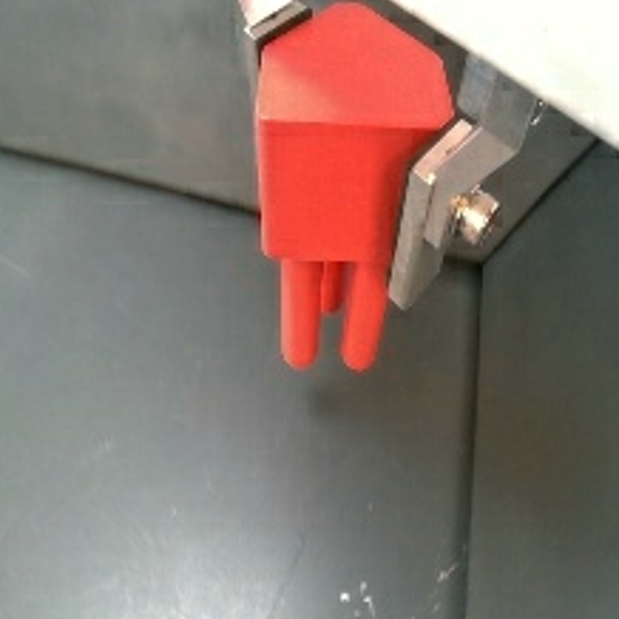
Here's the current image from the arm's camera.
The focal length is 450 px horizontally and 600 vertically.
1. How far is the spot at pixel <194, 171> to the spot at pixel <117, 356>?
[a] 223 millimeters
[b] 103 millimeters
b
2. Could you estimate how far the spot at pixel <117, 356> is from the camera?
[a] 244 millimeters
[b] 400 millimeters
a
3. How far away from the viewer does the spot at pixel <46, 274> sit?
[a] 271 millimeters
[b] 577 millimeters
a
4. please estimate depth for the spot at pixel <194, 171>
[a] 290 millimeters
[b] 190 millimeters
a
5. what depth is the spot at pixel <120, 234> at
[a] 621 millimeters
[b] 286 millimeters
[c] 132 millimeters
b
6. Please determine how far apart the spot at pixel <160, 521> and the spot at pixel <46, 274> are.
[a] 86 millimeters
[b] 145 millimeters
b
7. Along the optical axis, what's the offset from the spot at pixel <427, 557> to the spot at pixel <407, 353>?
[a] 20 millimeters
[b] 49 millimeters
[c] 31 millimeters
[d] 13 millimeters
b
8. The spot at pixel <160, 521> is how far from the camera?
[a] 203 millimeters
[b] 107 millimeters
a
